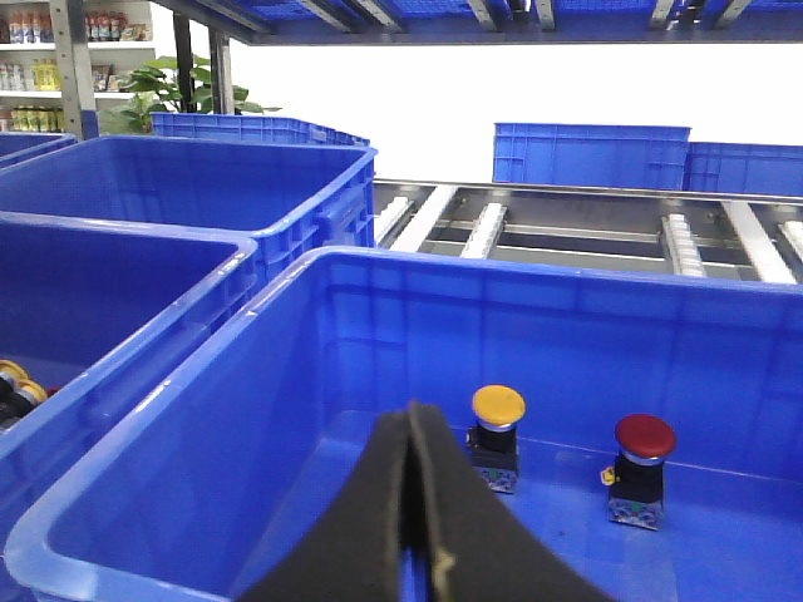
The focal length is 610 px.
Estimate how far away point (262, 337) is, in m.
0.402
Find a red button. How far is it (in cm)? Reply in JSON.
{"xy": [645, 435], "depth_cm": 40.3}
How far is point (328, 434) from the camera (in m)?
0.518
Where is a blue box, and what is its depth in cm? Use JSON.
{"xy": [533, 153], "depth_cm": 119.9}
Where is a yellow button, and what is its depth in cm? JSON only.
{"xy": [499, 406], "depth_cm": 43.2}
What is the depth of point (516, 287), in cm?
44.8
